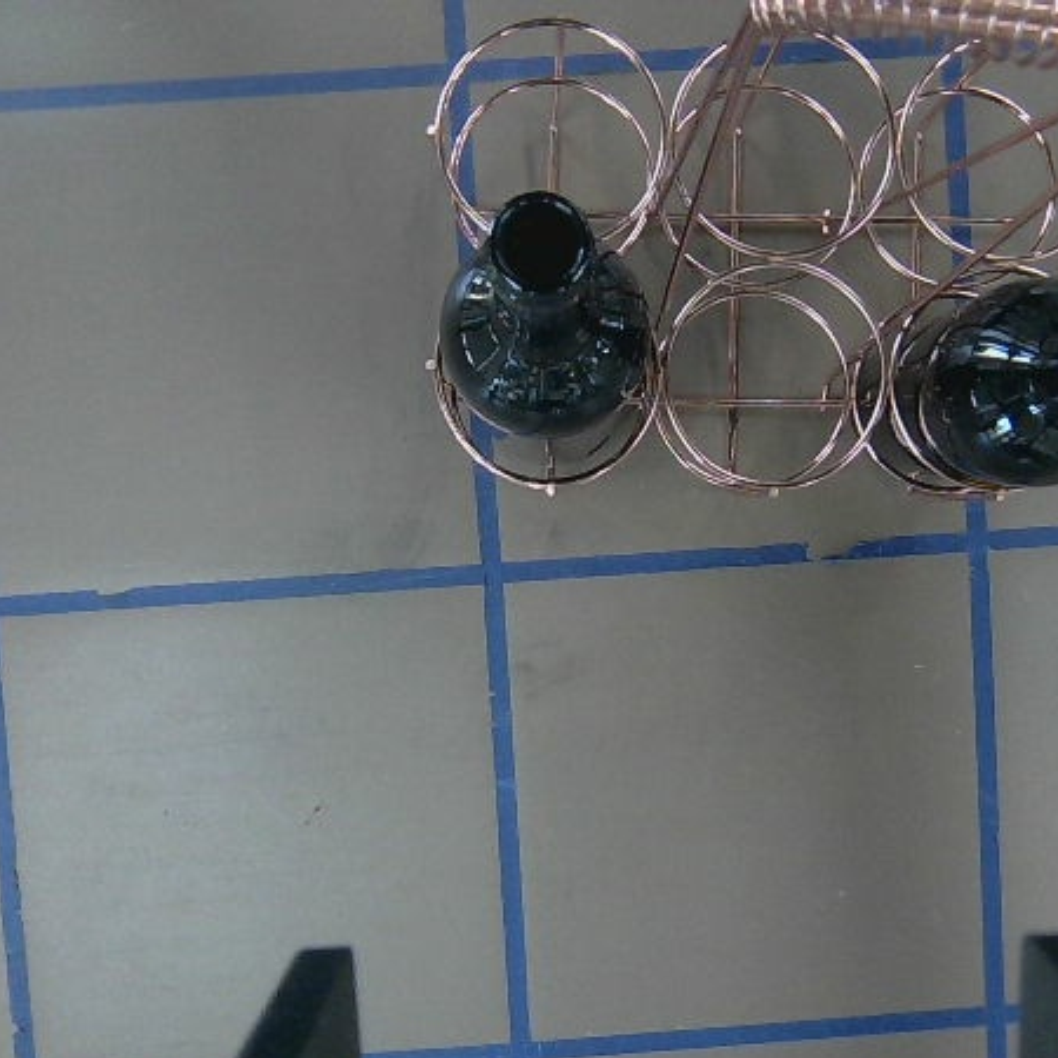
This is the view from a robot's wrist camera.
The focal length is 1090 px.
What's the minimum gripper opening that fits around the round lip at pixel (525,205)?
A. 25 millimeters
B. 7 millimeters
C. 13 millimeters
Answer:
A. 25 millimeters
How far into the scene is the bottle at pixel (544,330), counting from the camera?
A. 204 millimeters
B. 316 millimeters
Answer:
B. 316 millimeters
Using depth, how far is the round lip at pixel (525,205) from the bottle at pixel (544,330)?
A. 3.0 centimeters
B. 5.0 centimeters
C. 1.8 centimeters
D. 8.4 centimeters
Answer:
B. 5.0 centimeters
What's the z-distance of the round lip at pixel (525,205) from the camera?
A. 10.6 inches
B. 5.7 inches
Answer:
A. 10.6 inches
